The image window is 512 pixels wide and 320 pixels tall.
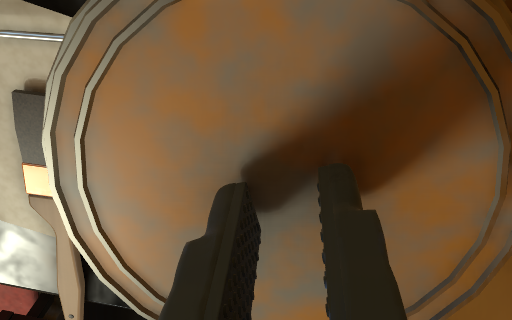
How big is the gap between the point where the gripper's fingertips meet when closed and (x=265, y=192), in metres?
0.009

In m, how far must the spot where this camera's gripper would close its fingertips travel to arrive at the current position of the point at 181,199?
0.04

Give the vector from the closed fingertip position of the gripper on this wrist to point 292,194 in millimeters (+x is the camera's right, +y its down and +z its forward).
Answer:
(2, -1, 4)

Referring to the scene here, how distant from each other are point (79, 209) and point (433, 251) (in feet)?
0.41

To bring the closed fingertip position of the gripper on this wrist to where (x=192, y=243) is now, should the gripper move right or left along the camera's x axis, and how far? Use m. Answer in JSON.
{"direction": "left", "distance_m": 0.027}

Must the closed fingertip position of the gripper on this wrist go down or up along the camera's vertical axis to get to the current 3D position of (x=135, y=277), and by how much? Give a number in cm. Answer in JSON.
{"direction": "down", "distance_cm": 3.2}

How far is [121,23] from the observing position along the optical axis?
0.14 m

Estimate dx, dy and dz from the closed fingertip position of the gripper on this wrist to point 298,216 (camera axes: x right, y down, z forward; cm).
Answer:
(0.4, 0.7, 0.8)

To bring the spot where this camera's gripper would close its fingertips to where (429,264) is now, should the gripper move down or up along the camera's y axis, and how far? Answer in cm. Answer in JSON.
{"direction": "down", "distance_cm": 2.4}

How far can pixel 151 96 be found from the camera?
146 millimetres

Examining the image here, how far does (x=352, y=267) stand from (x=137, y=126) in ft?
0.28

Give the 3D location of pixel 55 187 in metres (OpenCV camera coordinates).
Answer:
(-0.069, 0.010, 0.163)

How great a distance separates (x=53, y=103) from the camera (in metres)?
0.15

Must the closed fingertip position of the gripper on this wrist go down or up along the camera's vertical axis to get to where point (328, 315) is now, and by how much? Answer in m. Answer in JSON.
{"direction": "down", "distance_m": 0.018}

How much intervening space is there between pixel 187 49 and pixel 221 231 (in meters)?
0.06

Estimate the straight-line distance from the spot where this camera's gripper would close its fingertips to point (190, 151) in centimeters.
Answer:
3.6

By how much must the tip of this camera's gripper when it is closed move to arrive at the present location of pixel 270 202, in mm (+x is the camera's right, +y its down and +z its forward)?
(-6, 2, 7)

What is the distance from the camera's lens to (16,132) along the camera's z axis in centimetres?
36.3

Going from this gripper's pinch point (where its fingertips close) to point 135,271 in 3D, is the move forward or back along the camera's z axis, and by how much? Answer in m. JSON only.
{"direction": "forward", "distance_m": 0.025}

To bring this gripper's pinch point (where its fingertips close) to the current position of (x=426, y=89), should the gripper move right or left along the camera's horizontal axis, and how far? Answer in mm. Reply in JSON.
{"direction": "right", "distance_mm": 40}
